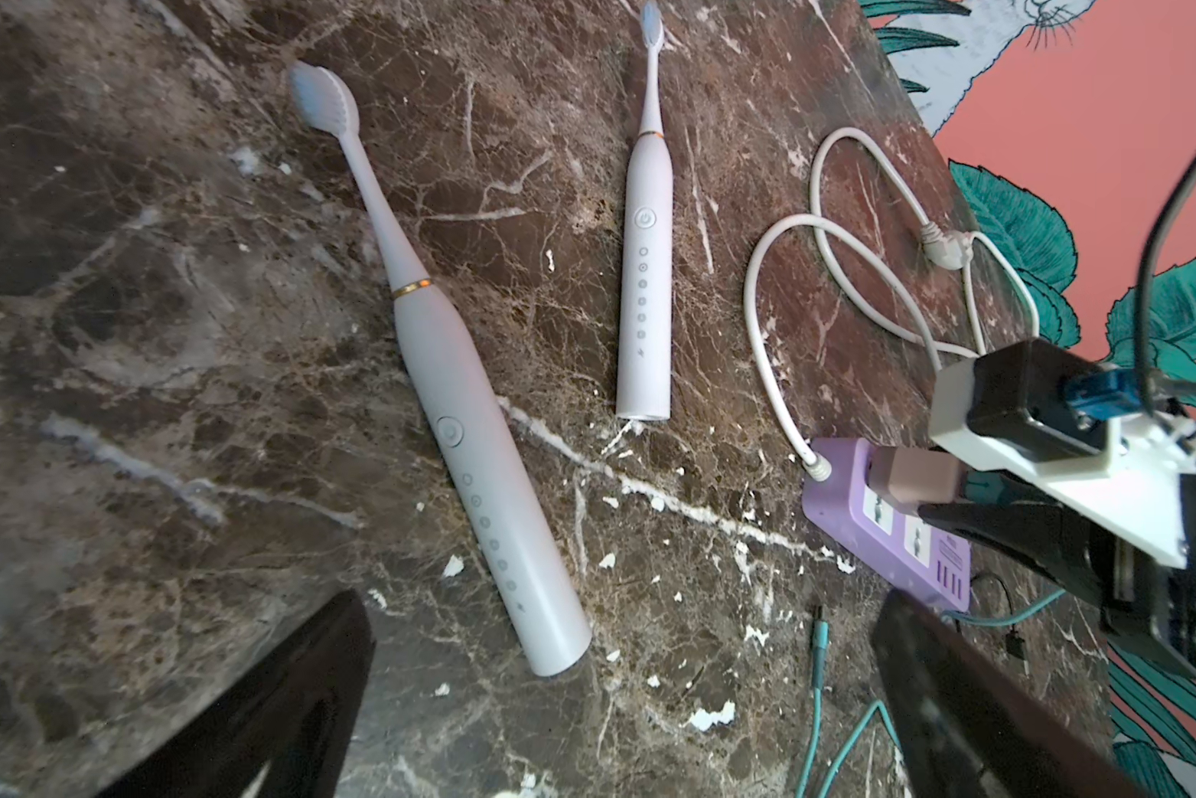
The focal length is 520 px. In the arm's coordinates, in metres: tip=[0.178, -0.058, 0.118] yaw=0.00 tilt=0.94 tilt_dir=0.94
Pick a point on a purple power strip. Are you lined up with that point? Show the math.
Purple power strip: at (914, 554)
Where the gripper would land if lowered vertically: (421, 544)
Gap right in the picture ≈ 0.296 m
Gap up in the picture ≈ -0.029 m
Picture right, in the arm's axes = (cos(yaw), sin(yaw)) = (cos(0.00), sin(0.00)) = (1.000, 0.000)
Picture up, in the arm's axes = (-sin(yaw), cos(yaw)) = (0.000, 1.000)
Move = gap right × picture right + gap up × picture up = 0.296 × (1.000, 0.000) + (-0.029) × (0.000, 1.000) = (0.296, -0.029) m
Target = tip + move = (0.178, -0.058) + (0.296, -0.029) = (0.474, -0.087) m
Distance to move = √(0.296² + (-0.029)²) = 0.297 m
Lined up (within 0.02 m)? 0.297 ≥ 0.02, so no
